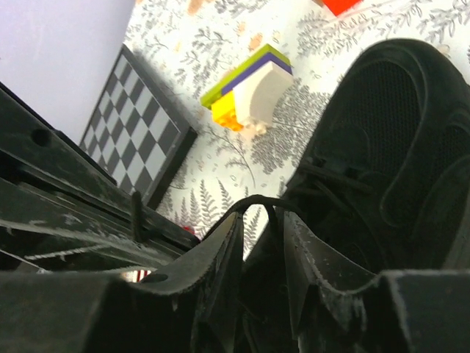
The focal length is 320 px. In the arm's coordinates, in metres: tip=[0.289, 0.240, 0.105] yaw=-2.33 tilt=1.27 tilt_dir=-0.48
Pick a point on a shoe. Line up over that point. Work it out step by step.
Shoe: at (406, 140)
Going straight down, the gripper lands at: (280, 222)
Offset right in the picture ≈ 0.057 m
Offset up in the picture ≈ 0.036 m
Picture right, in the arm's axes = (cos(yaw), sin(yaw)) = (cos(-2.33), sin(-2.33)) = (-0.688, -0.725)
Picture up, in the arm's axes = (-sin(yaw), cos(yaw)) = (0.725, -0.688)
Move = offset right · picture right + offset up · picture up = 0.057 · (-0.688, -0.725) + 0.036 · (0.725, -0.688) = (-0.013, -0.066) m
Goal = tip + move = (0.289, 0.240) + (-0.013, -0.066) = (0.276, 0.174) m
Length of the move = √((-0.013)² + (-0.066)²) = 0.067 m
Lined up before the move (within 0.02 m)? 0.067 ≥ 0.02, so no
